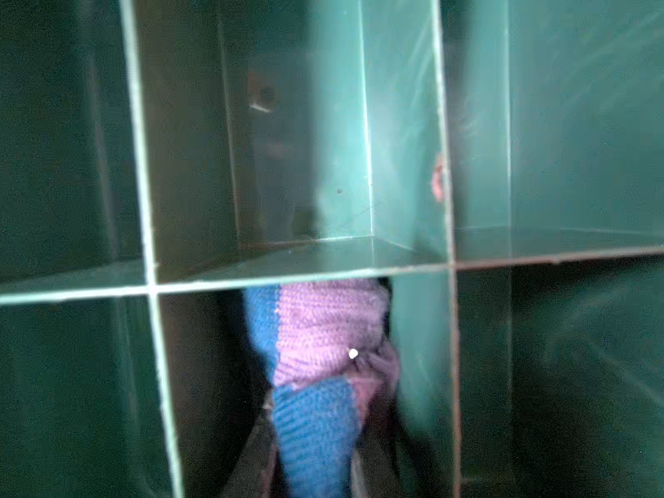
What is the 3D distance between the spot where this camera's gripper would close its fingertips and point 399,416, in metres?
0.031

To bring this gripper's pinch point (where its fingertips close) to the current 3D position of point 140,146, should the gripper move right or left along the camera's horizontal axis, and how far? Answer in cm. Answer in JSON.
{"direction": "left", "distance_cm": 3.0}

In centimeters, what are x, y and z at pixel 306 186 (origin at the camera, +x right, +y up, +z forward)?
(-1.2, 2.5, 11.7)

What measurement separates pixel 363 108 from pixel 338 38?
2.8 cm

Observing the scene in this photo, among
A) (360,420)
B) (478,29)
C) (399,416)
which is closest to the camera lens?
(360,420)

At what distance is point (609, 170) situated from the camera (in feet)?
0.279

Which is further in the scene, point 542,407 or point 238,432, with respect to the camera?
point 542,407

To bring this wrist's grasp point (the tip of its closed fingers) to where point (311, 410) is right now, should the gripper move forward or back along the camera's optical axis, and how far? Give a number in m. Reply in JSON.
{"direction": "back", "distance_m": 0.027}

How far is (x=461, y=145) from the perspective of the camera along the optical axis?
12.1cm

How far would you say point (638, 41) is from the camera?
0.076 metres

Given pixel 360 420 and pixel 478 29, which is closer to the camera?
pixel 360 420

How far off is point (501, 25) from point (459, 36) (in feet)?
0.057

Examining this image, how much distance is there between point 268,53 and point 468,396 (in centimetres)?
16.4

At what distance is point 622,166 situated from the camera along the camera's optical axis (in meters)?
0.081

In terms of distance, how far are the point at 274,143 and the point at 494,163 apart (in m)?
0.094

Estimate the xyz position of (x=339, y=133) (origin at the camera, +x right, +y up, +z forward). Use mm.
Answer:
(3, 45, 116)

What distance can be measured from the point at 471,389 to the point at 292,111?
0.454 ft

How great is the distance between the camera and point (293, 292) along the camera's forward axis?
80 millimetres

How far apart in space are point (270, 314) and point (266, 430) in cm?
2.7

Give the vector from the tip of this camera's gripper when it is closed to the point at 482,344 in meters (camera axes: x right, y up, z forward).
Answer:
(0.074, 0.008, 0.035)

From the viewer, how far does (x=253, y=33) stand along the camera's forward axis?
0.110 meters

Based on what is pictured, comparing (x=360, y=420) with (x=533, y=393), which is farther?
(x=533, y=393)

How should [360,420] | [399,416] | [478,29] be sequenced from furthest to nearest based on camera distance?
1. [478,29]
2. [399,416]
3. [360,420]

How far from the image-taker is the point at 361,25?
0.367 ft

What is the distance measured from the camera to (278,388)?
75mm

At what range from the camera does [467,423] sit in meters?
0.134

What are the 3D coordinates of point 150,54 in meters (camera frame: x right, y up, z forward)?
(-0.040, 0.040, 0.058)
